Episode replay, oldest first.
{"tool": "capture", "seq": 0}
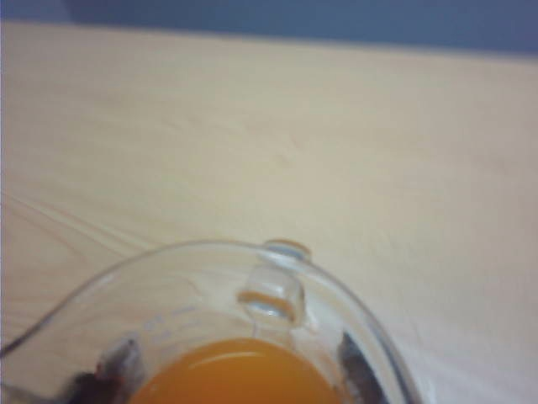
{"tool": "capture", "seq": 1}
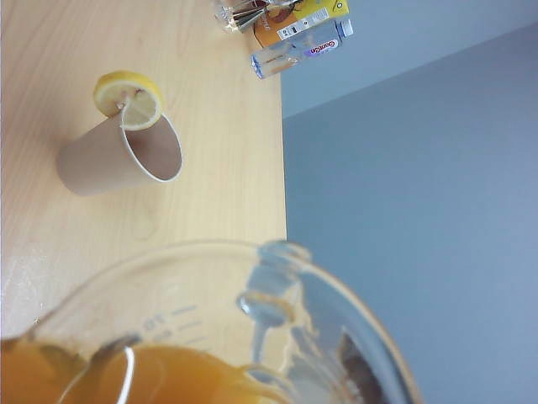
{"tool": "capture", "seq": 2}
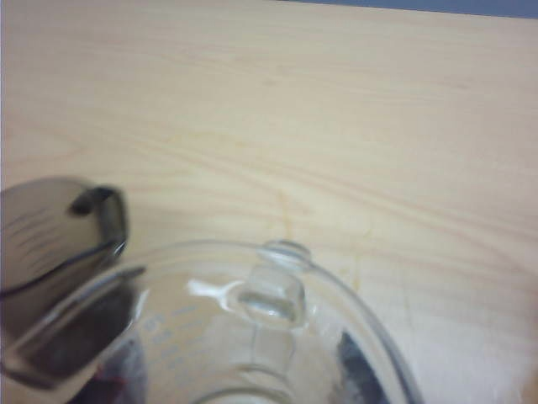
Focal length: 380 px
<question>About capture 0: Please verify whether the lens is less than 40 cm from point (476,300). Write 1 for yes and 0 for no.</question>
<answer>1</answer>
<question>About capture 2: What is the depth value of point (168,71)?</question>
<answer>39.4 cm</answer>
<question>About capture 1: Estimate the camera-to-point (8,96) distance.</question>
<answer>32.6 cm</answer>
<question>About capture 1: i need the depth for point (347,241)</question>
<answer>188.2 cm</answer>
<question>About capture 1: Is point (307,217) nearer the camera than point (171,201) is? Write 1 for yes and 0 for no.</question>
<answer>0</answer>
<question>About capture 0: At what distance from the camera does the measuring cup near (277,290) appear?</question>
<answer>22.6 cm</answer>
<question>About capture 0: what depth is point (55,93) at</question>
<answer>45.2 cm</answer>
